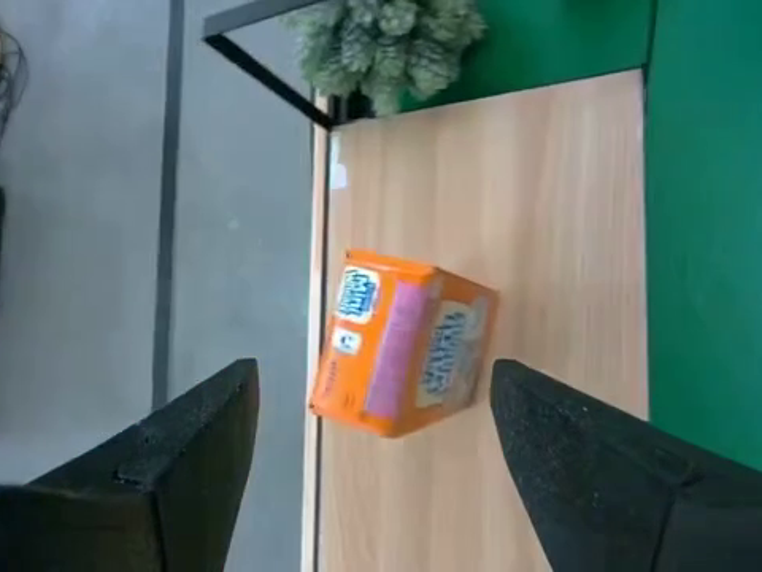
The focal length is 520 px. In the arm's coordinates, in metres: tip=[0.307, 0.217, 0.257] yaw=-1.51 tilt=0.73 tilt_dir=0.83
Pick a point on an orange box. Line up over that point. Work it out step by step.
Orange box: pixel (411, 323)
Spot straight below the gripper: (549, 372)
Error right in the image ≈ -0.031 m
Error up in the image ≈ 0.020 m
Image right, in the arm's axes = (cos(yaw), sin(yaw)) = (cos(-1.51), sin(-1.51)) = (0.061, -0.998)
Image up, in the arm's axes = (-sin(yaw), cos(yaw)) = (0.998, 0.061)
Move = error right × image right + error up × image up = -0.031 × (0.061, -0.998) + 0.020 × (0.998, 0.061) = (0.018, 0.032) m
New position = tip + move = (0.307, 0.217) + (0.018, 0.032) = (0.325, 0.249) m
Length of the move = √(0.018² + 0.032²) = 0.037 m
Lined up already (within 0.02 m)? 0.037 ≥ 0.02, so no
